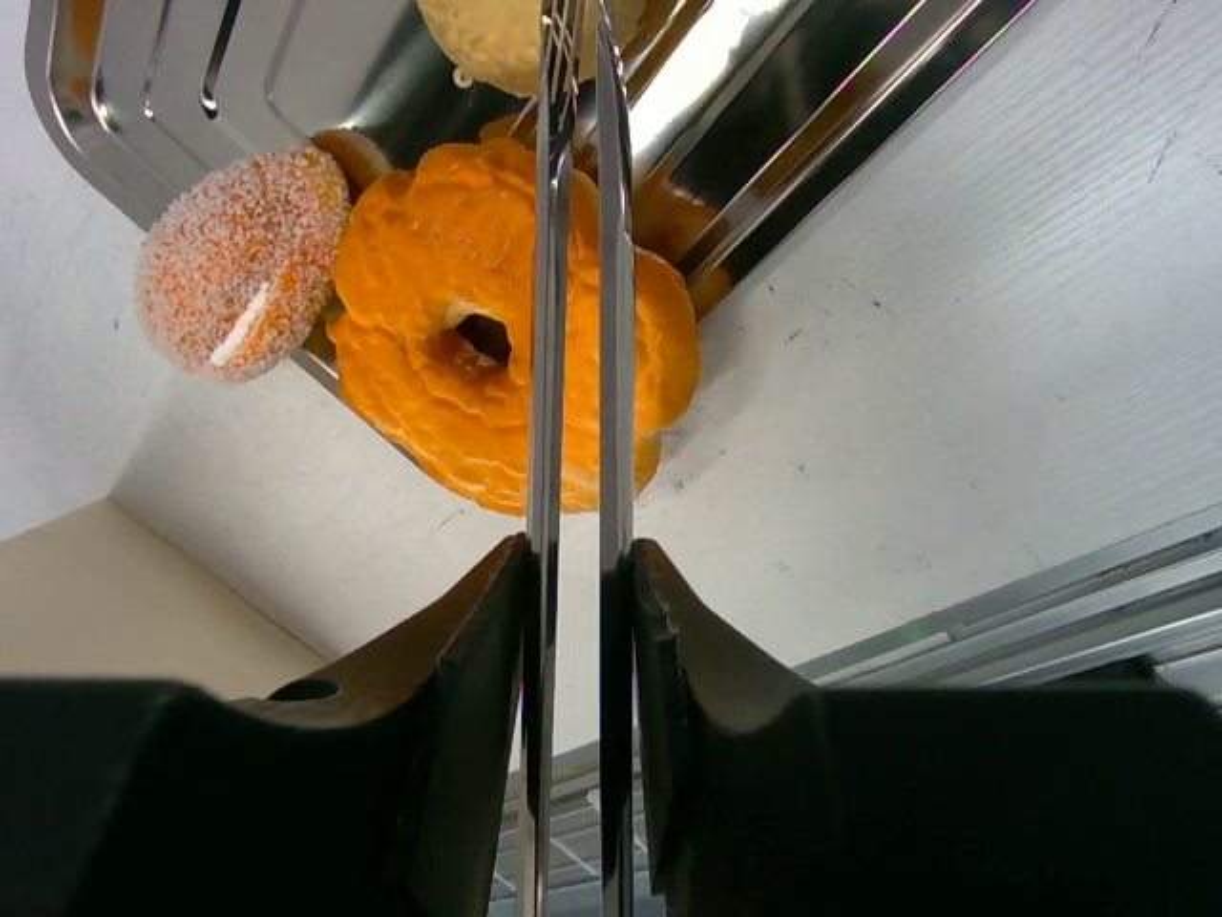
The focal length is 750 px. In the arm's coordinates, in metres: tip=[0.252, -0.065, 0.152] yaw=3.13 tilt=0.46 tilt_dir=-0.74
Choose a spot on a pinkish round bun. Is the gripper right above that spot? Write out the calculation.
Pinkish round bun: at (235, 287)
Spot straight below the gripper: (735, 304)
Offset right in the picture ≈ -0.168 m
Offset up in the picture ≈ 0.003 m
Picture right, in the arm's axes = (cos(yaw), sin(yaw)) = (cos(3.13), sin(3.13)) = (-1.000, 0.012)
Picture up, in the arm's axes = (-sin(yaw), cos(yaw)) = (-0.012, -1.000)
Move = offset right * picture right + offset up * picture up = -0.168 * (-1.000, 0.012) + 0.003 * (-0.012, -1.000) = (0.168, -0.005) m
Target = tip + move = (0.252, -0.065) + (0.168, -0.005) = (0.420, -0.070) m
Distance to move = sqrt(0.168^2 + (-0.005)^2) = 0.168 m
Lined up (within 0.02 m)? 0.168 >= 0.02, so no
